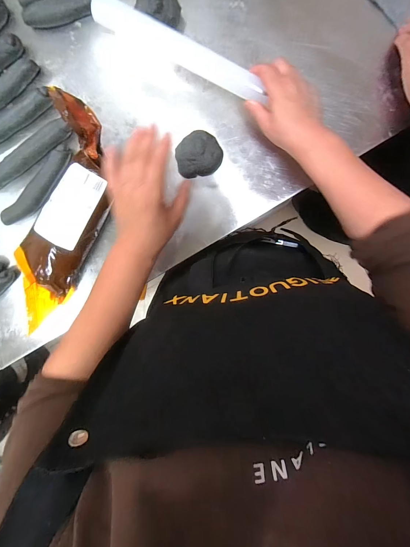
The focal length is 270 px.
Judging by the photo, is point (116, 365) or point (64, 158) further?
point (64, 158)

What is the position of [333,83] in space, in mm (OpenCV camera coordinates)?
(195, -293, 366)

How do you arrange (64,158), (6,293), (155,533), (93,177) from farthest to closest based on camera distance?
1. (6,293)
2. (64,158)
3. (93,177)
4. (155,533)

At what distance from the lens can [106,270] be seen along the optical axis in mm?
330

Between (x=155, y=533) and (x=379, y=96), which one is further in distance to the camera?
(x=379, y=96)

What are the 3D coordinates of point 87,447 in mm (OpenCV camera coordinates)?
(-77, 110, 192)

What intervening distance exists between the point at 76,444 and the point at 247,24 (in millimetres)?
539

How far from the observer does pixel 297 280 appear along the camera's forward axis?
250mm

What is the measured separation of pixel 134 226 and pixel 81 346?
149 mm

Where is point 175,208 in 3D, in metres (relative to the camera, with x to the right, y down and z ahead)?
(-0.037, -0.084, 0.320)

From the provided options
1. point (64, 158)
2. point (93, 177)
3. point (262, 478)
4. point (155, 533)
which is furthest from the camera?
point (64, 158)

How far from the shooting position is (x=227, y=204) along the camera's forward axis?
41.5 centimetres

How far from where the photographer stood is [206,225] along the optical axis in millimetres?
422

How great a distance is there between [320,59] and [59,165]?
0.436 meters

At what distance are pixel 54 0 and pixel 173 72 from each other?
0.666ft

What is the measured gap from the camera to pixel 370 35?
340 millimetres

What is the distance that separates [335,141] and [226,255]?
0.199 m

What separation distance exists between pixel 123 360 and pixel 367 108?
46.5 cm

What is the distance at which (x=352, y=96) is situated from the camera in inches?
14.41

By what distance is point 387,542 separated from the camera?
0.437ft

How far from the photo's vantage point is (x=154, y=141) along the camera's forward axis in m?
0.289

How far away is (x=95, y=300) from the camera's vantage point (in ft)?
1.073
